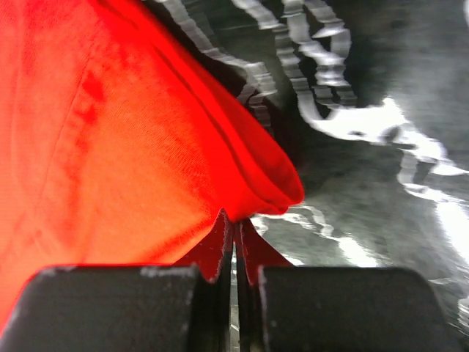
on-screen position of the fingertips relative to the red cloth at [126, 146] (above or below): Below.
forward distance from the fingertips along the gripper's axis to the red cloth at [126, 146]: 2.1 centimetres.
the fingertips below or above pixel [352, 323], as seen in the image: Above.
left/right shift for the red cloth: Left: 5.3 centimetres.
